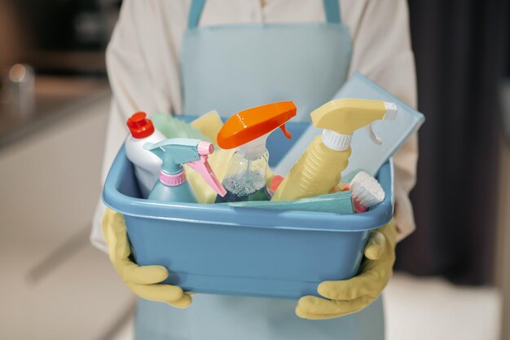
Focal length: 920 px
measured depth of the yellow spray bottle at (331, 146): 4 feet
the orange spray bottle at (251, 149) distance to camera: 4 feet
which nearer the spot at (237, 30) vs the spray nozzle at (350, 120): the spray nozzle at (350, 120)
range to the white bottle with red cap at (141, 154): 4 feet
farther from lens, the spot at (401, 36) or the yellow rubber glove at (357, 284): the spot at (401, 36)
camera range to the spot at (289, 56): 5 feet
